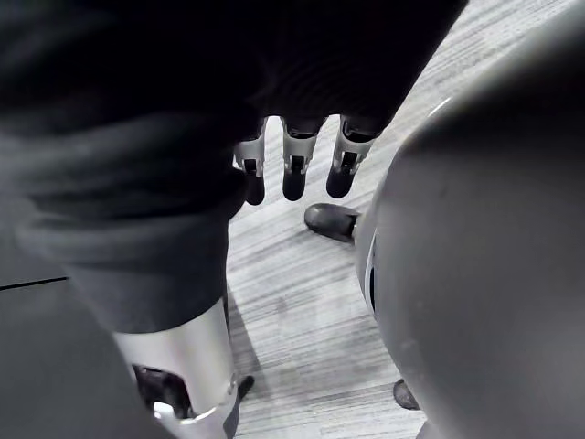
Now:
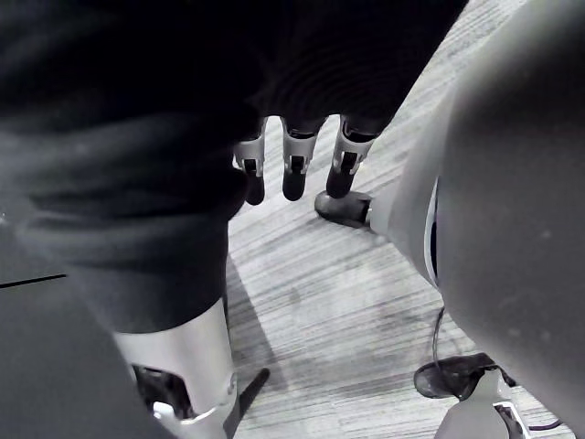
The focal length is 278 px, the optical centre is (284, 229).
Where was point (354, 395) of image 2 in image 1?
[335, 404]
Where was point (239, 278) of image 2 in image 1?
[228, 285]
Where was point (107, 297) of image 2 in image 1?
on the gripper
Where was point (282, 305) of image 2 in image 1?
[269, 314]
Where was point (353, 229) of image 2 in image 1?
[340, 242]
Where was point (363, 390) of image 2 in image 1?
[344, 399]
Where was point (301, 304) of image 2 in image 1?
[287, 313]
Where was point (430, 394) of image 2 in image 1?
[409, 406]
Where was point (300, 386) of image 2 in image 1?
[283, 394]
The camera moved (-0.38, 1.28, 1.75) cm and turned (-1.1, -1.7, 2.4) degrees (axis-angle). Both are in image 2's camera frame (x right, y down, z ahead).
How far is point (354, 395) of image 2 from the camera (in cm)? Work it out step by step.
Match in image 1: (335, 404)
Lens distortion: small
Without the rotation = (335, 404) rotated by (1.1, 1.7, -2.4) degrees = (350, 395)
Shift in x = 350 - 354 = -4 px, too small to triangulate
Depth ~ 61.7 cm
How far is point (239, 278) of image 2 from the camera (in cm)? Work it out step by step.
Match in image 1: (228, 285)
Lens distortion: small
Without the rotation = (228, 285) rotated by (1.1, 1.7, -2.4) degrees = (239, 281)
Shift in y = 281 - 278 = 3 px, too small to triangulate
Depth ~ 69.3 cm
